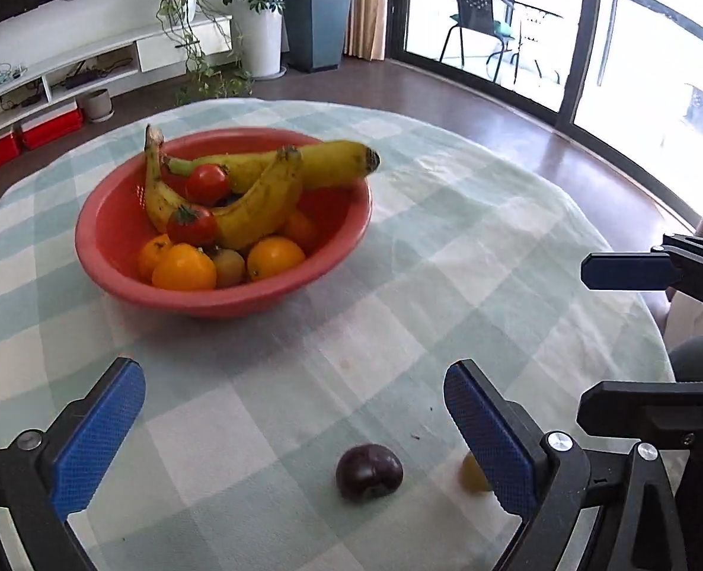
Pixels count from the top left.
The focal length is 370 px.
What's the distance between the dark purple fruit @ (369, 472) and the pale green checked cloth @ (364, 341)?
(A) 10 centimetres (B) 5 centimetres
A
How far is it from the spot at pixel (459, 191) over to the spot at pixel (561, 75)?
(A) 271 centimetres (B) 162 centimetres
A
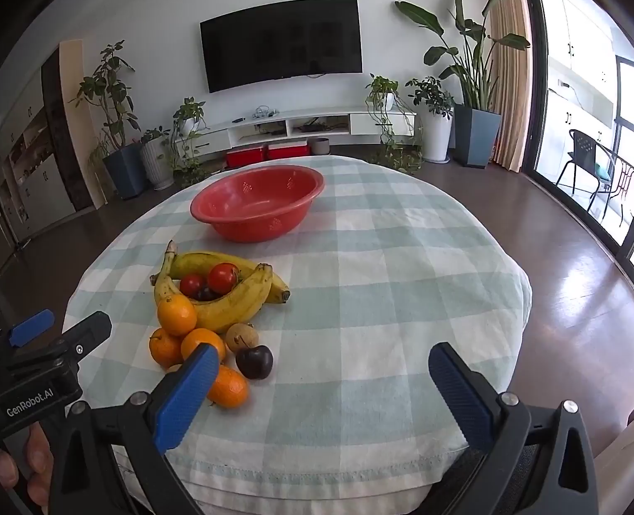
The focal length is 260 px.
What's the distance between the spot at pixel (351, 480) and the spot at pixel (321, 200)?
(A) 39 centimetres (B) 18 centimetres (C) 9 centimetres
A
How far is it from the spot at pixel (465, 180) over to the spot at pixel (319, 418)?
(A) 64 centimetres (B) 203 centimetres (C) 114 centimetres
B
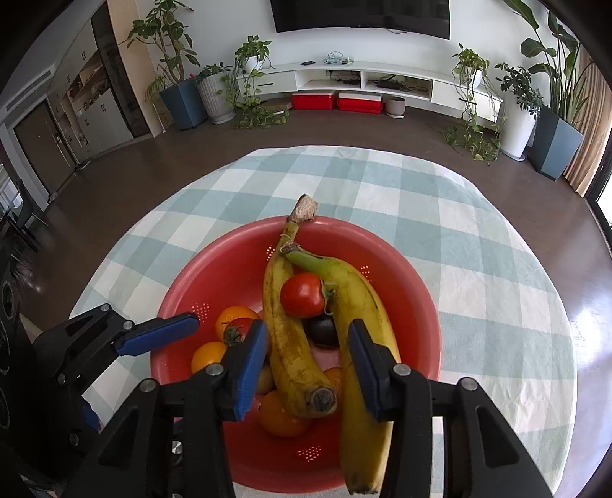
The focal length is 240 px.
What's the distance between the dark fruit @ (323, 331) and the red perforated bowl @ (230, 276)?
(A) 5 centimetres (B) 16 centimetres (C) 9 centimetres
C
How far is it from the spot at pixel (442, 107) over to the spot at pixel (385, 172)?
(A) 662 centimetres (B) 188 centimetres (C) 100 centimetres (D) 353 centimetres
B
